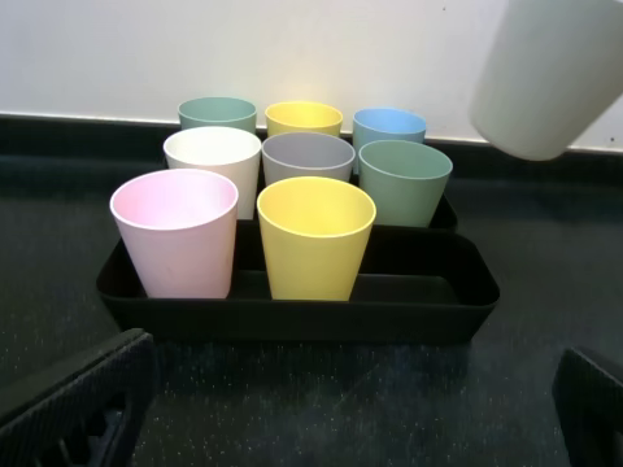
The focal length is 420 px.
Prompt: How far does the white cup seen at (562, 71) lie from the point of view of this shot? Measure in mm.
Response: 175 millimetres.

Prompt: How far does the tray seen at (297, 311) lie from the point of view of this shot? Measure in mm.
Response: 264 millimetres.

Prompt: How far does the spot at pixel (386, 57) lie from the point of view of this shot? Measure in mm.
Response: 435 millimetres.

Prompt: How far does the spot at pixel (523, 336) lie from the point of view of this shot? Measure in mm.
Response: 303 millimetres.

